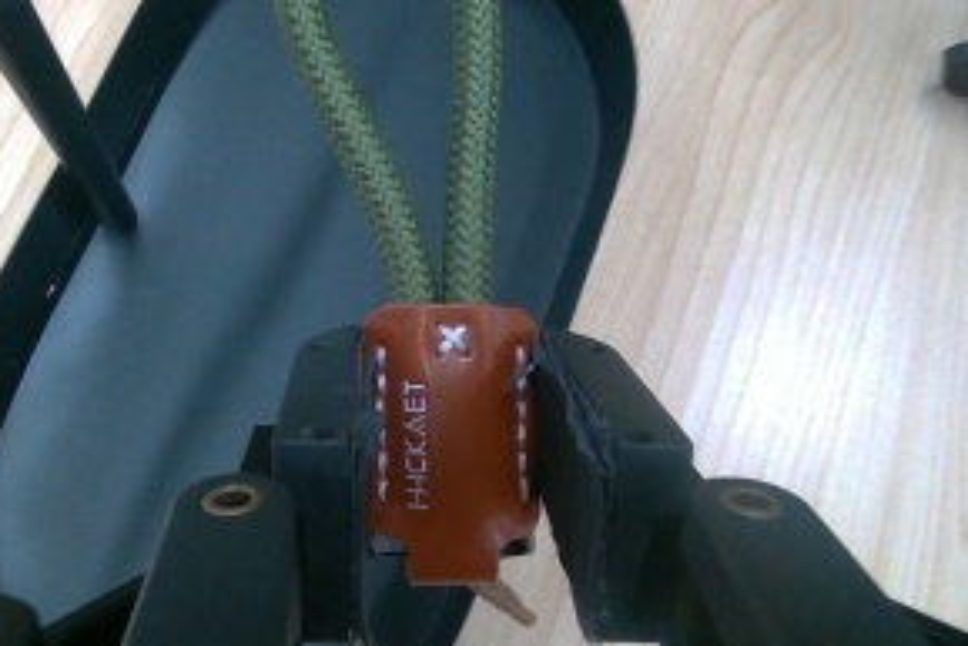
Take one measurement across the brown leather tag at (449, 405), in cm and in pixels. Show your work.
Physical size ≈ 3.7 cm
Edges: (448, 305), (453, 582)
Size in pixels = sqrt((453 - 448)^2 + (582 - 305)^2) = 277 px
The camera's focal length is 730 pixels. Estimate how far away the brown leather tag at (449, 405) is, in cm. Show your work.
Depth = focal length * physical size / size in pixels = 730 * 3.7 / 277 = 9.8 cm
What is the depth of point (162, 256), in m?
0.232
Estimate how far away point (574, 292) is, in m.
0.244
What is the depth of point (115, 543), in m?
0.218
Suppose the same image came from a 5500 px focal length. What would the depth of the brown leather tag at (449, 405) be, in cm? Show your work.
Depth = focal length * physical size / size in pixels = 5500 * 3.7 / 277 = 73.5 cm
